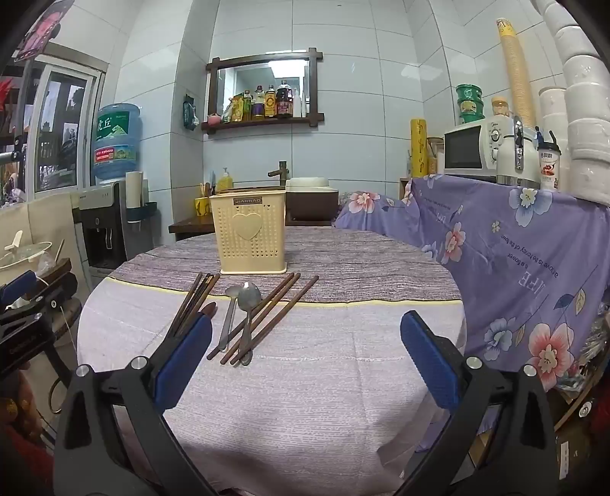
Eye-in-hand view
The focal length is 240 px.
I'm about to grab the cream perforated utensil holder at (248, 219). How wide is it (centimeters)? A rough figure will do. Around 13 cm across.
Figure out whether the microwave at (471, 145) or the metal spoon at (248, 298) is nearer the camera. That's the metal spoon.
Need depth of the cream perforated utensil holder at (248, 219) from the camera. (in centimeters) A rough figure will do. The depth is 42 cm.
